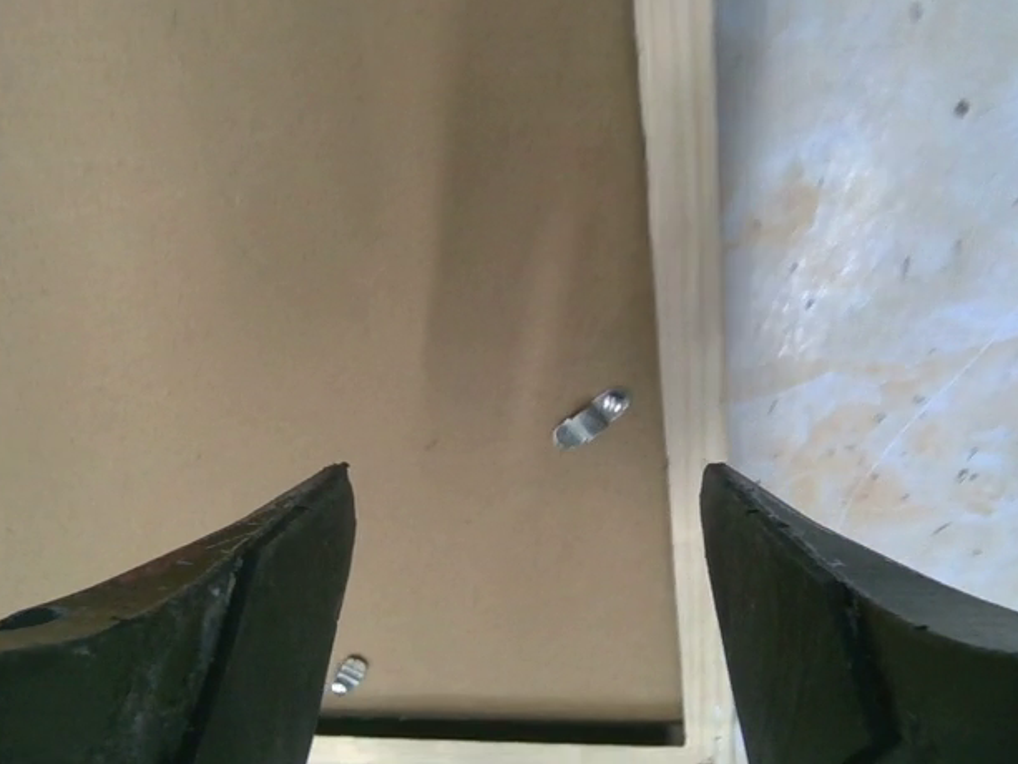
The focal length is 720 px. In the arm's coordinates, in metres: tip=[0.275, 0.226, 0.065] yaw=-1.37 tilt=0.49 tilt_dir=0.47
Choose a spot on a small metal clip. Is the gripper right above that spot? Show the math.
Small metal clip: at (593, 419)
Where the gripper would land: (556, 382)
Error right in the picture ≈ 0.010 m
Error up in the picture ≈ -0.010 m
Picture right, in the arm's axes = (cos(yaw), sin(yaw)) = (cos(-1.37), sin(-1.37)) = (0.199, -0.980)
Picture up, in the arm's axes = (-sin(yaw), cos(yaw)) = (0.980, 0.199)
Move = error right · picture right + error up · picture up = 0.010 · (0.199, -0.980) + (-0.010) · (0.980, 0.199) = (-0.008, -0.012) m
New position = tip + move = (0.275, 0.226) + (-0.008, -0.012) = (0.267, 0.214) m
Distance to move = √((-0.008)² + (-0.012)²) = 0.014 m
Lined up (within 0.02 m)? 0.014 < 0.02, so yes
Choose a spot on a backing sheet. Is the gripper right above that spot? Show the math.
Backing sheet: at (258, 273)
Where the gripper would land: (556, 382)
Error right in the picture ≈ -0.080 m
Error up in the picture ≈ 0.028 m
Picture right, in the arm's axes = (cos(yaw), sin(yaw)) = (cos(-1.37), sin(-1.37)) = (0.199, -0.980)
Picture up, in the arm's axes = (-sin(yaw), cos(yaw)) = (0.980, 0.199)
Move = error right · picture right + error up · picture up = -0.080 · (0.199, -0.980) + 0.028 · (0.980, 0.199) = (0.012, 0.084) m
New position = tip + move = (0.275, 0.226) + (0.012, 0.084) = (0.287, 0.310) m
Distance to move = √(0.012² + 0.084²) = 0.085 m
Lined up (within 0.02 m)? 0.085 ≥ 0.02, so no
